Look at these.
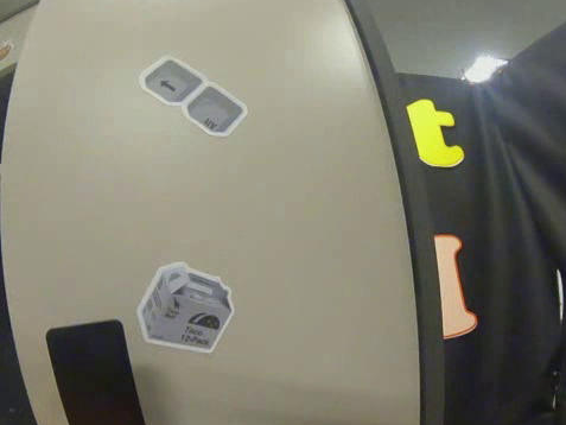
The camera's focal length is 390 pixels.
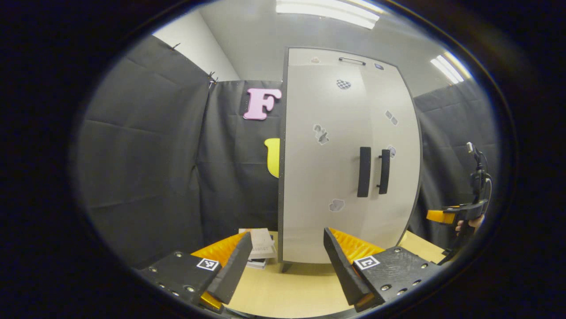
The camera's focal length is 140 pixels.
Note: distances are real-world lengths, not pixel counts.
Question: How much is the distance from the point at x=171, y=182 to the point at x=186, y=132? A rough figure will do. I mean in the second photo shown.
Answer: 42 cm.

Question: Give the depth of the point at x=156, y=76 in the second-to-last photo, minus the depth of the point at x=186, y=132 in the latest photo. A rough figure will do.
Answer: -55 cm.

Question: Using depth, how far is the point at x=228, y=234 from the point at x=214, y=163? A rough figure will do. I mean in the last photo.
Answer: 64 cm.

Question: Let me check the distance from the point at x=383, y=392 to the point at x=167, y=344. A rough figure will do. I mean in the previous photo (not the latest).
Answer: 15 cm.

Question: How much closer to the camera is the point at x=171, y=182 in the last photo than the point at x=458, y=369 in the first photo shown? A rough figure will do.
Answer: 19 cm.

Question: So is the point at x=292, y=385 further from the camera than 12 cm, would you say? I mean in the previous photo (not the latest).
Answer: Yes.

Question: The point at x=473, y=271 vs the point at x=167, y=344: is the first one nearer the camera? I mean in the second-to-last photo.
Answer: No.

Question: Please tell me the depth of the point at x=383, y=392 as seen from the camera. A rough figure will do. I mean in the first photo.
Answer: 22 cm.

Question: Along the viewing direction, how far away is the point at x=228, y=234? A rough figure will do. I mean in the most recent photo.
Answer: 92 cm.

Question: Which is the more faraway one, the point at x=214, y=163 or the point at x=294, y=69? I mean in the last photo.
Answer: The point at x=214, y=163.

